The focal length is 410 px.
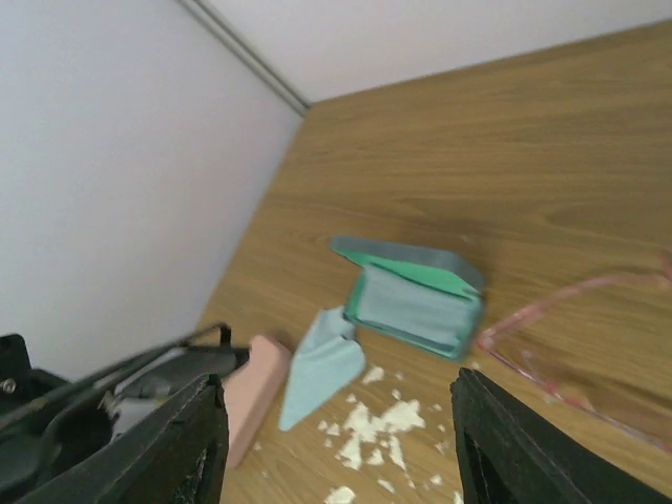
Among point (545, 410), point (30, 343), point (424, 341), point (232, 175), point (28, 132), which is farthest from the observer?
point (232, 175)

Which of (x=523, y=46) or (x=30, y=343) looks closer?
(x=523, y=46)

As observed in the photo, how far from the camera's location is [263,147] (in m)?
0.819

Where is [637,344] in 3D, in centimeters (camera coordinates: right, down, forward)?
(22.0, 6.7, 29.7)

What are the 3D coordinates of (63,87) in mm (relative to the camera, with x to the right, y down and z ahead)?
(-404, -245, 599)

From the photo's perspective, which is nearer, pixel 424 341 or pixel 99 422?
pixel 99 422

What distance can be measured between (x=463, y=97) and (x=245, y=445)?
1.736ft

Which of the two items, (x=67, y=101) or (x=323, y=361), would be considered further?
(x=67, y=101)

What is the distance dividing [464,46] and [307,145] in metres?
0.329

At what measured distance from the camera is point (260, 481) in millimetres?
474

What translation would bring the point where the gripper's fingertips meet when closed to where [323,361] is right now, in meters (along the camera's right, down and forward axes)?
(-0.017, 0.095, 0.391)

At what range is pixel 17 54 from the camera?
1.841 feet

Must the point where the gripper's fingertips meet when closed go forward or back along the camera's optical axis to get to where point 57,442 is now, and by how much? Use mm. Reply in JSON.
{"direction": "forward", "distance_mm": 76}

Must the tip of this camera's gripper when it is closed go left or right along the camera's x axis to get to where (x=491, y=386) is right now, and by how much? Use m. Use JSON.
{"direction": "right", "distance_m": 0.030}

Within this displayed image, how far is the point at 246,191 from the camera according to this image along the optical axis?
80.9 cm

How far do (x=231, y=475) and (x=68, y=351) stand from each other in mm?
359

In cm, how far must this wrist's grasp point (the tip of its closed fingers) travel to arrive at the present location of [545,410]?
28.8

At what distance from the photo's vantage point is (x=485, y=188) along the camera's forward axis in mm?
452

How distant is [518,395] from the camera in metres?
0.335

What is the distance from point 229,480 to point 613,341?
1.485 ft

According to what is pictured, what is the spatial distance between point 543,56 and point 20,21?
68.7cm

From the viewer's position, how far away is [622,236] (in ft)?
1.105

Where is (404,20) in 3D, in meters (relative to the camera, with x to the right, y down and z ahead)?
(0.089, -0.308, 0.539)

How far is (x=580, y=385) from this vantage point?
0.309m

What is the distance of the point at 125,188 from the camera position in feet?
2.210

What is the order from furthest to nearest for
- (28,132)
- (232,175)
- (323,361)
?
(232,175), (28,132), (323,361)

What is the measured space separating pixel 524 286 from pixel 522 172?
0.425 feet
